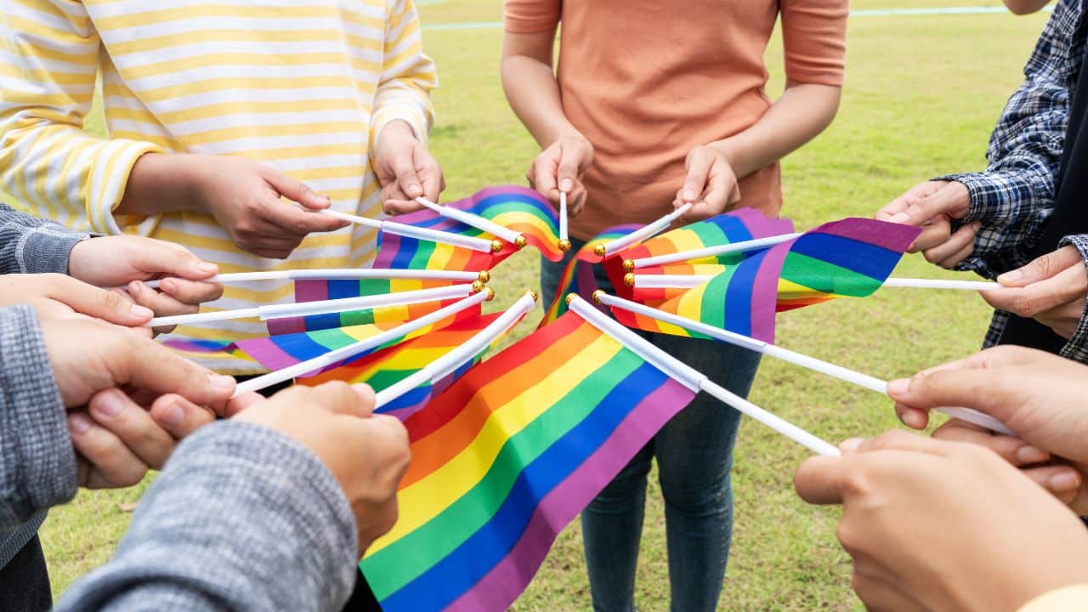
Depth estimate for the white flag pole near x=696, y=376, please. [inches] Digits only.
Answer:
22.4
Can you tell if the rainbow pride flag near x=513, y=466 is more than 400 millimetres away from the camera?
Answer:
Yes.
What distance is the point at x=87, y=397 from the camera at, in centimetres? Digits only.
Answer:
46.5
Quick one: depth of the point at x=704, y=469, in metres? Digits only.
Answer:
0.839
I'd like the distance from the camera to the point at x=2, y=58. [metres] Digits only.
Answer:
0.644
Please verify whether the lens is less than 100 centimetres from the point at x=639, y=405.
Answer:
Yes.
